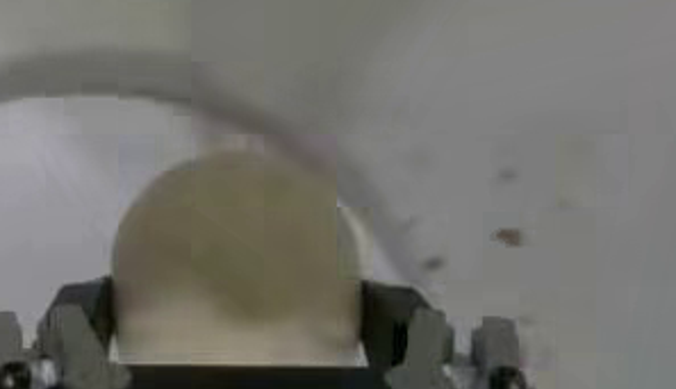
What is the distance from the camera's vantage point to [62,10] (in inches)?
13.62

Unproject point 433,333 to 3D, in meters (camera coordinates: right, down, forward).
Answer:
(0.022, 0.033, 0.189)

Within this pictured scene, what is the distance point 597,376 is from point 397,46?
18.3cm

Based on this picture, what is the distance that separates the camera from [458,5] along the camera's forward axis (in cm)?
38.3

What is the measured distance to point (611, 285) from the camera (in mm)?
389

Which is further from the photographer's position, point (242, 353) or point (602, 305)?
point (602, 305)

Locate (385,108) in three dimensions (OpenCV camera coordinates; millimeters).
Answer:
(22, -44, 381)

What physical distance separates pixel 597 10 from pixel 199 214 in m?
0.258

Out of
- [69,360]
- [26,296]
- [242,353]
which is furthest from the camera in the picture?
[26,296]

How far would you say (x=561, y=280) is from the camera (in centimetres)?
38.7

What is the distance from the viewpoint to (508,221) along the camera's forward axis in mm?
385

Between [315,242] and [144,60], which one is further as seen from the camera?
[144,60]

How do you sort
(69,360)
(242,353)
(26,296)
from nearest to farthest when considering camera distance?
(69,360)
(242,353)
(26,296)

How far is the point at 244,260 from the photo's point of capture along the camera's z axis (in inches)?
8.43

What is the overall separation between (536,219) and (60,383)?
27.9cm

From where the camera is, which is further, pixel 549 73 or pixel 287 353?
pixel 549 73

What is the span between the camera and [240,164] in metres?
0.222

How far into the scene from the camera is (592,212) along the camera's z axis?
1.273 feet

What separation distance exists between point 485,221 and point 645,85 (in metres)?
0.102

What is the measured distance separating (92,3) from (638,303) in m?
0.299

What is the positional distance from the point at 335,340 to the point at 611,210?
217 mm

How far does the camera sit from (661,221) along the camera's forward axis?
391 millimetres

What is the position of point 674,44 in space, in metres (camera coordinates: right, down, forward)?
(0.161, -0.074, 0.391)
